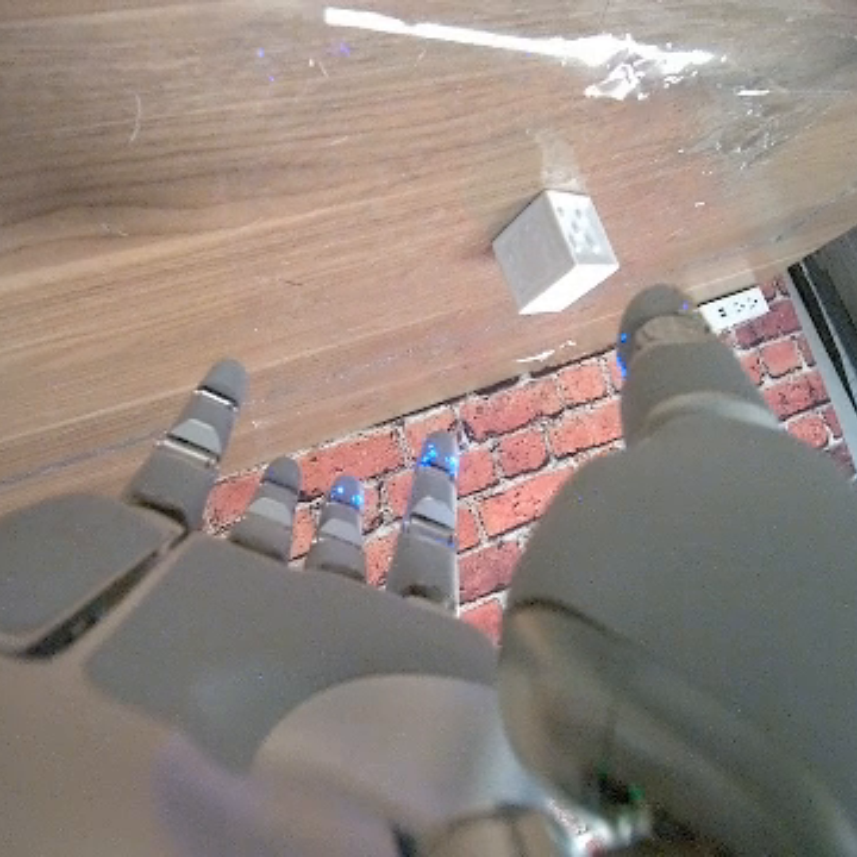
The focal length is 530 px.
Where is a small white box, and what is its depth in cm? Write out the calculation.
Position in the image: (555, 253)
Edges: (505, 271), (604, 230)
Apparent span = √((604 - 505)² + (271 - 230)²) = 107 px
Real span ≈ 6.8 cm
Distance from the camera = focal length · real span / apparent span = 530 · 6.8 / 107 = 33.7 cm
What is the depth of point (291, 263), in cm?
30.5
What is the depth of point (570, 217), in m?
0.344
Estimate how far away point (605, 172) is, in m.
0.346
